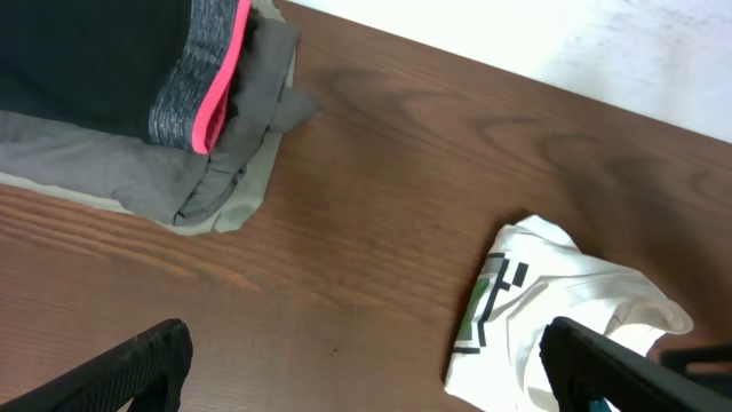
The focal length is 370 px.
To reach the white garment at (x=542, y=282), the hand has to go right.
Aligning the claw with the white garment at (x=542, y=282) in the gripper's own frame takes 16.5 cm right and 14.7 cm down.
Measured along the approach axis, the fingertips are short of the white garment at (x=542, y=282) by 21.4 cm.
